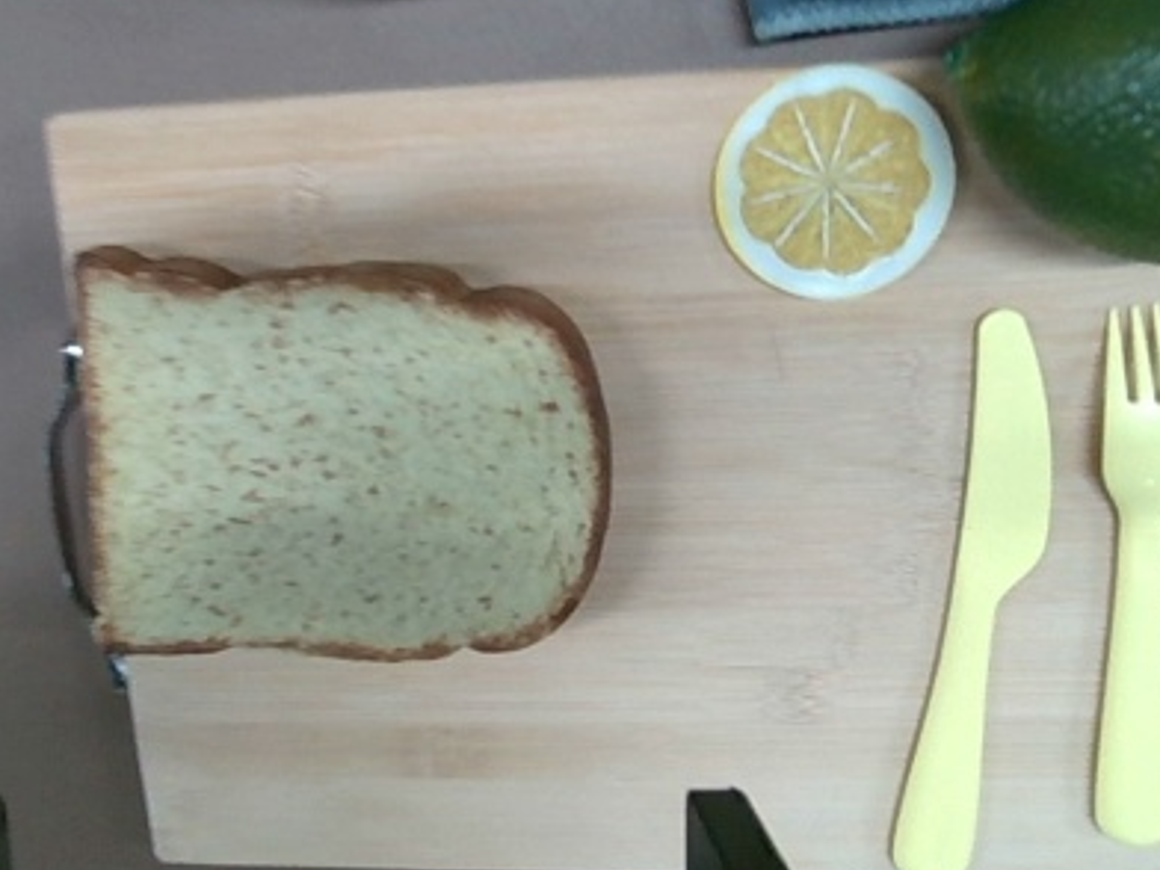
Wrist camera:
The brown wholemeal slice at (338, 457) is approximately 143 mm in width.
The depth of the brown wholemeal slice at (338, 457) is 311 mm.
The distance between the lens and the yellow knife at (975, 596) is 312 mm.
